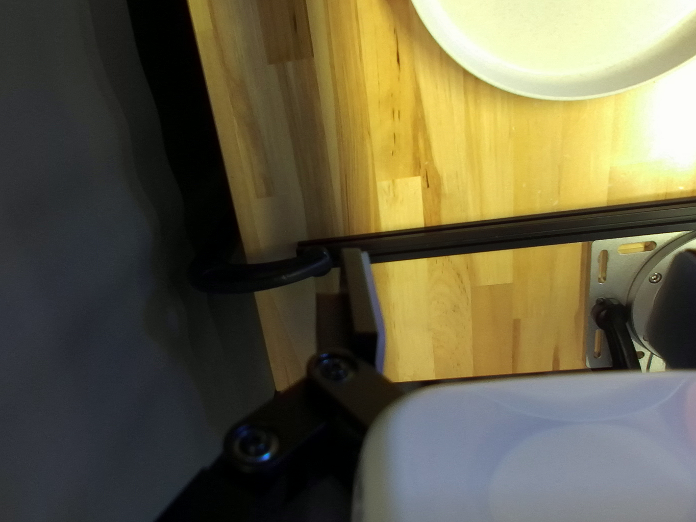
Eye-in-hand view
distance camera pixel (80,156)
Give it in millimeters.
Approximately 397 millimeters.
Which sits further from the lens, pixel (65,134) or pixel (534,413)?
Pixel (65,134).
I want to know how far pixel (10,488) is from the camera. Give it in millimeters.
Approximately 300 millimeters.
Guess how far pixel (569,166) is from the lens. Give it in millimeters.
Approximately 420 millimeters.
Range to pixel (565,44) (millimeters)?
Approximately 378 millimeters.
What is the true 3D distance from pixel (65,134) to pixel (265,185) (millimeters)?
Approximately 157 millimeters.
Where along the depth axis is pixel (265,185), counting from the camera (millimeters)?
Approximately 427 millimeters.
